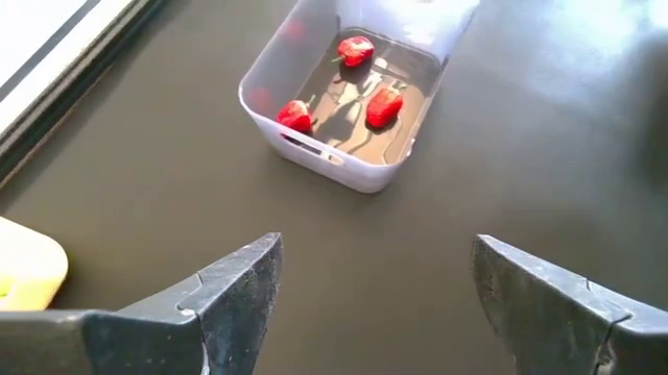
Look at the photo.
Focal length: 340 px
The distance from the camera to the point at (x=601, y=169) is 32.7 cm.
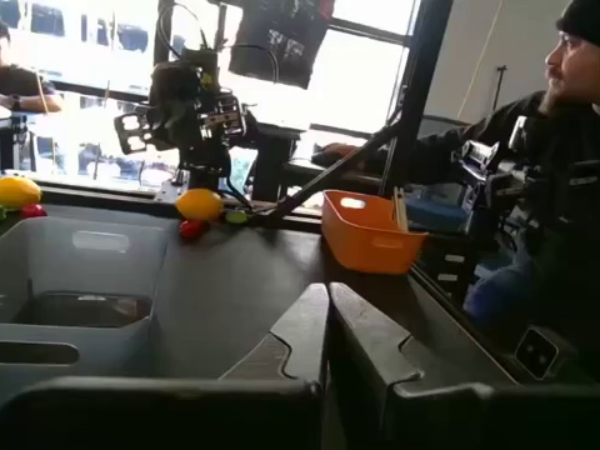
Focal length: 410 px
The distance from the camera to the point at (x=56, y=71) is 270.1 cm.
